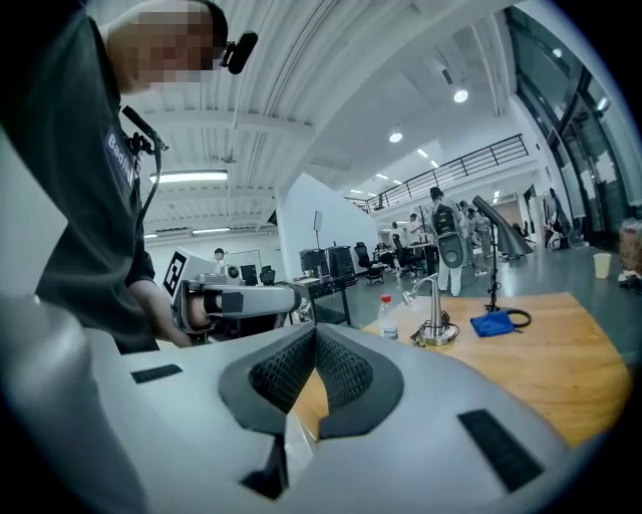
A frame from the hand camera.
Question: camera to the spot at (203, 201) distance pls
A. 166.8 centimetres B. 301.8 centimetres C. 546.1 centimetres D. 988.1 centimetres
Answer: B

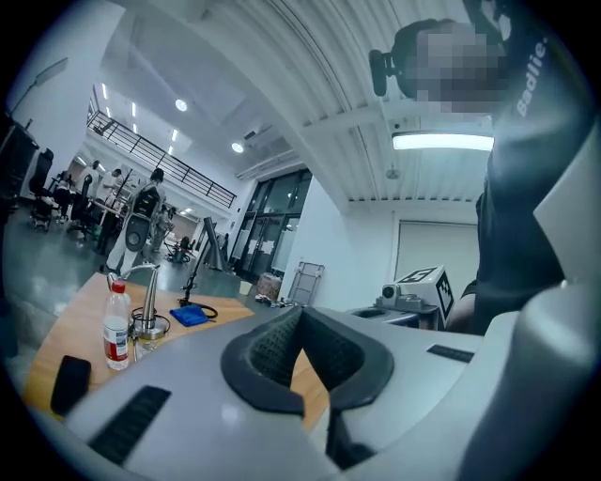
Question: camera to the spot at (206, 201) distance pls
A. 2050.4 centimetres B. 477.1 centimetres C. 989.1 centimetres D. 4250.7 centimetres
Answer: B

